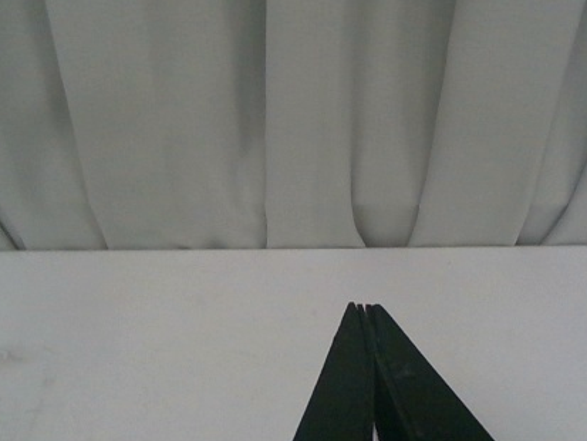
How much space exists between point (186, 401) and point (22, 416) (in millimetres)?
110

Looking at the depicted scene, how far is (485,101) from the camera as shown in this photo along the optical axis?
0.398 metres

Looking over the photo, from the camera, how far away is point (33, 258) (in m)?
0.517

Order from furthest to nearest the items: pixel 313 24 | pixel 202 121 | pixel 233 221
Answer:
pixel 233 221 > pixel 202 121 > pixel 313 24

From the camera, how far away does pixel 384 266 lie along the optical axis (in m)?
0.501

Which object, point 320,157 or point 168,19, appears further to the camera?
point 320,157

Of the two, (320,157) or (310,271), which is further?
(310,271)

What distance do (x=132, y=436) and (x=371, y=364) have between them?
0.333 metres

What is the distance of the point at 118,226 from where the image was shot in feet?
1.625

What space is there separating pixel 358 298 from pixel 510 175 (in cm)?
15.6

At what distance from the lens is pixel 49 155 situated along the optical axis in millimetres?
446

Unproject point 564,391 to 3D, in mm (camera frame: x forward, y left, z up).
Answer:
(396, -188, -119)

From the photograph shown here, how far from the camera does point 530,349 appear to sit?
0.425 metres

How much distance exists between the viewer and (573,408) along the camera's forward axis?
38.5 centimetres

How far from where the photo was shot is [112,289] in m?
0.482

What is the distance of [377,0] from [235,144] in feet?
0.490

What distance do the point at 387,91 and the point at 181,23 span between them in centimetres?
15.3

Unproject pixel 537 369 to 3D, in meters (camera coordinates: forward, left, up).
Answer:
(0.412, -0.176, -0.107)

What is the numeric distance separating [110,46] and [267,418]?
269 millimetres

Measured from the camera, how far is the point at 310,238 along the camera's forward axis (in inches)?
19.88

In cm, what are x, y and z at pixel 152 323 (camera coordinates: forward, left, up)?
(45.1, 11.1, -8.1)

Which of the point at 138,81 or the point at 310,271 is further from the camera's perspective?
the point at 310,271

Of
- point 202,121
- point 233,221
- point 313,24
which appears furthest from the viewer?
point 233,221
